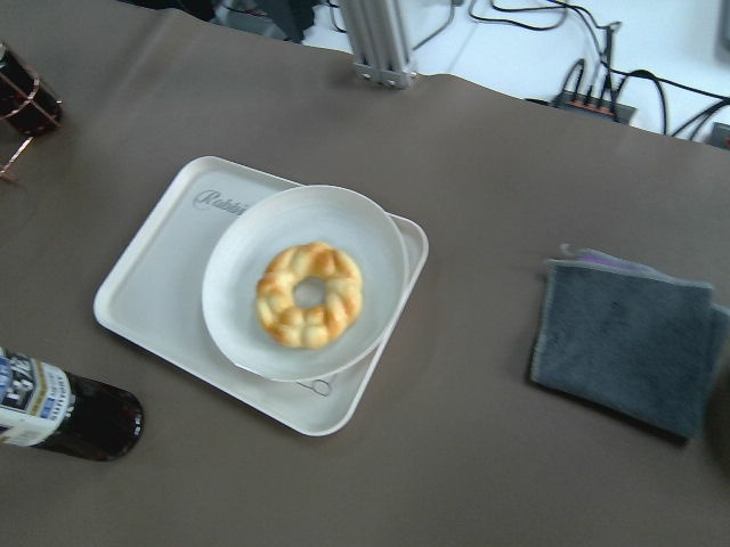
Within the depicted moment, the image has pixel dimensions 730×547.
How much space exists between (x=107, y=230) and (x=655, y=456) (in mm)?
585

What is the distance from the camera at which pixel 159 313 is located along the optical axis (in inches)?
21.25

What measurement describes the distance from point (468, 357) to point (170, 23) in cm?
62.9

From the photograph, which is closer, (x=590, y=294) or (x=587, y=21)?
(x=590, y=294)

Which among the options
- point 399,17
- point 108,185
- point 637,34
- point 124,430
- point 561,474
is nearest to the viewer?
point 561,474

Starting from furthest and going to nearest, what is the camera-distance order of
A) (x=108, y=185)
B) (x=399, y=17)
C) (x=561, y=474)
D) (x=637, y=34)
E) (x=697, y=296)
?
1. (x=637, y=34)
2. (x=108, y=185)
3. (x=399, y=17)
4. (x=697, y=296)
5. (x=561, y=474)

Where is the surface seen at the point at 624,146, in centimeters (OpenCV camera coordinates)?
(24.9, -12.1, 50.8)

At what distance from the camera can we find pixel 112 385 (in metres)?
0.482

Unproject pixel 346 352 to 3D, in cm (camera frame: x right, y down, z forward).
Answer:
(-1.8, 7.2, 46.8)

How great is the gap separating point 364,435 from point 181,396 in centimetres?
18.1

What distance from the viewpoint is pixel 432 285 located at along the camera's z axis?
48.8 cm

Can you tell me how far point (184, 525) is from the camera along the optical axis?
44.3 cm

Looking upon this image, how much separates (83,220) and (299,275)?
0.304 m

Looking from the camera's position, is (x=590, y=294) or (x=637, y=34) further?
(x=637, y=34)

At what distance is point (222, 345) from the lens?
0.481 meters

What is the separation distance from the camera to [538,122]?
0.541 metres

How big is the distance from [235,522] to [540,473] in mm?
249

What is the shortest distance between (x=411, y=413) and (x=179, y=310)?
0.848 feet

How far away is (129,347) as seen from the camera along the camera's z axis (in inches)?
20.94

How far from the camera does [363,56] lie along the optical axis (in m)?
0.585

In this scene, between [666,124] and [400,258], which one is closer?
[400,258]

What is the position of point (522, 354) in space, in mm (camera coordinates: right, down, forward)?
(132, 70, 444)

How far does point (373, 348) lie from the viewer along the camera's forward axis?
44.6cm
